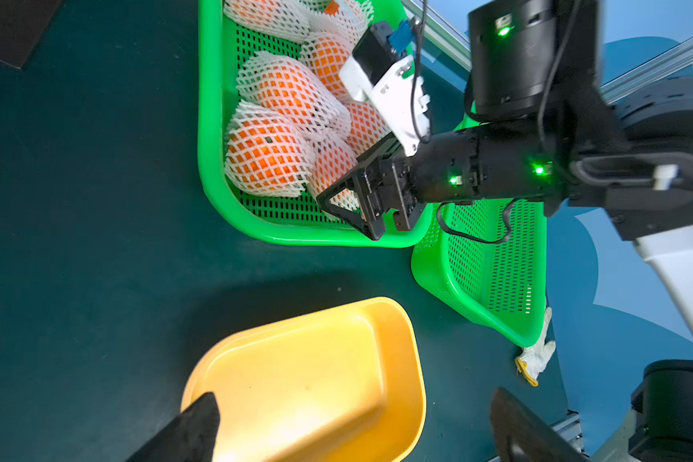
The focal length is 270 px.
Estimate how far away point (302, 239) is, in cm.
23.9
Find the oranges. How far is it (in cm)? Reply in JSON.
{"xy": [262, 149], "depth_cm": 24.9}
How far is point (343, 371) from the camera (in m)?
0.336
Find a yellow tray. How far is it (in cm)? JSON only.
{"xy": [407, 354], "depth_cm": 33.5}
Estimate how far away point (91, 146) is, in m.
0.243
